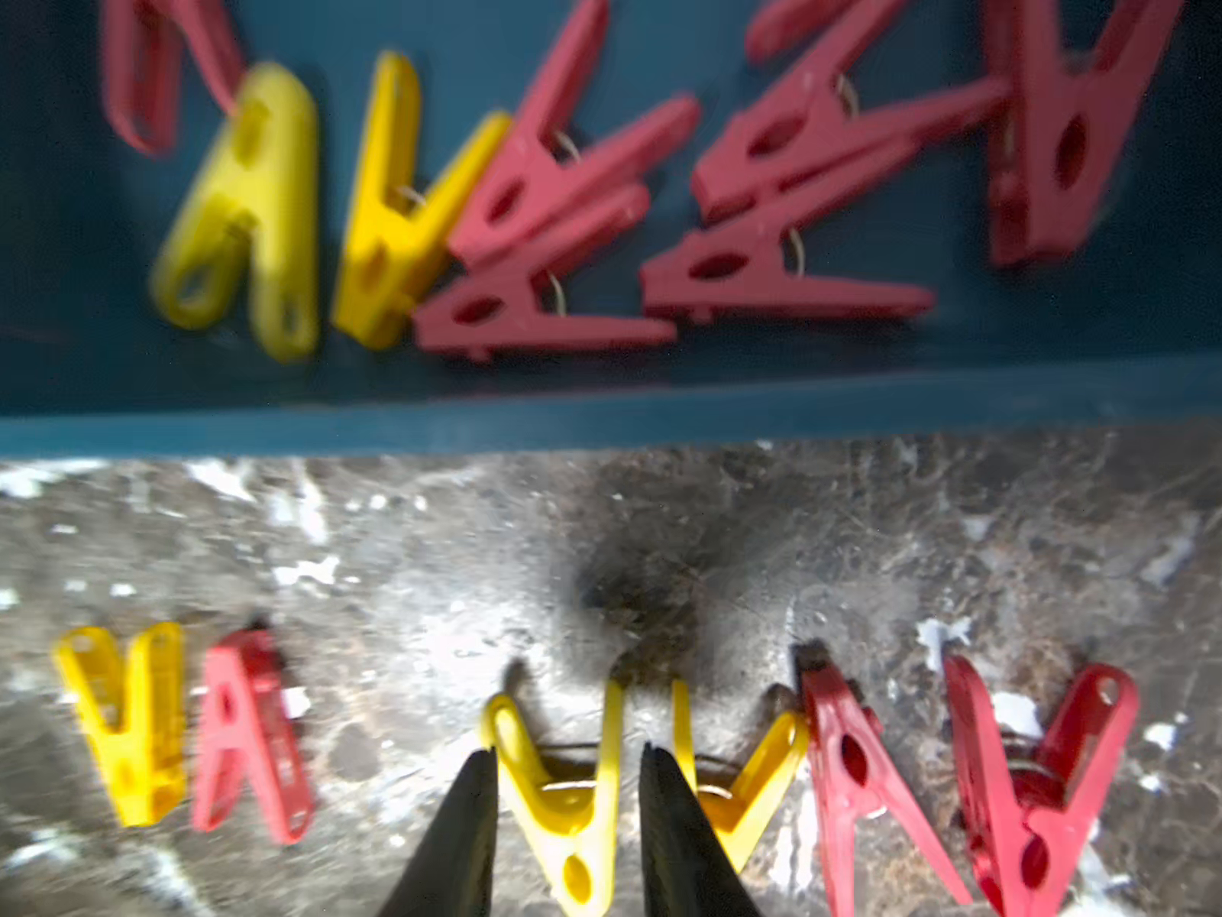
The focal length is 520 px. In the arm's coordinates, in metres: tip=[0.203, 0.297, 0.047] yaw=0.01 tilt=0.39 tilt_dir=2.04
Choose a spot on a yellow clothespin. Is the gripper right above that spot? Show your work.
Yellow clothespin: at (579, 832)
Going straight down, the gripper lands at: (594, 665)
Gap right in the image ≈ -0.001 m
Gap up in the image ≈ -0.032 m
Image right, in the arm's axes = (cos(yaw), sin(yaw)) = (cos(0.01), sin(0.01)) = (1.000, 0.010)
Image up, in the arm's axes = (-sin(yaw), cos(yaw)) = (-0.010, 1.000)
Move = gap right × image right + gap up × image up = -0.001 × (1.000, 0.010) + (-0.032) × (-0.010, 1.000) = (-0.001, -0.032) m
Goal = tip + move = (0.203, 0.297) + (-0.001, -0.032) = (0.202, 0.265) m
Distance to move = √((-0.001)² + (-0.032)²) = 0.032 m
Lined up (within 0.02 m)? 0.032 ≥ 0.02, so no
